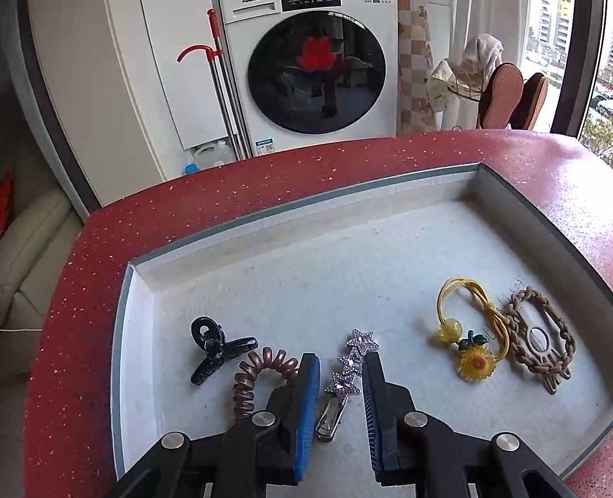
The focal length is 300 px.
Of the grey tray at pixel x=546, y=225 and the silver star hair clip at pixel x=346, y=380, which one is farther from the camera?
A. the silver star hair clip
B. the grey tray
B

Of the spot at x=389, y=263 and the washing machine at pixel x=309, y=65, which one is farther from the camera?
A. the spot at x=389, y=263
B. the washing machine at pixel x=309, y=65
B

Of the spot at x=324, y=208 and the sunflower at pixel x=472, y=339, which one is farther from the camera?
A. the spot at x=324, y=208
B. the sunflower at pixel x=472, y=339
A

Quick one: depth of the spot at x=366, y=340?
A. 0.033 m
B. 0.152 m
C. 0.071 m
B

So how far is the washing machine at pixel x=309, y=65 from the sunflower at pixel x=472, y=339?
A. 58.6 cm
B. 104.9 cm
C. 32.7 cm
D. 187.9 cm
B

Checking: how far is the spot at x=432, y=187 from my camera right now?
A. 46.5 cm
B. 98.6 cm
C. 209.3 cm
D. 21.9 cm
D

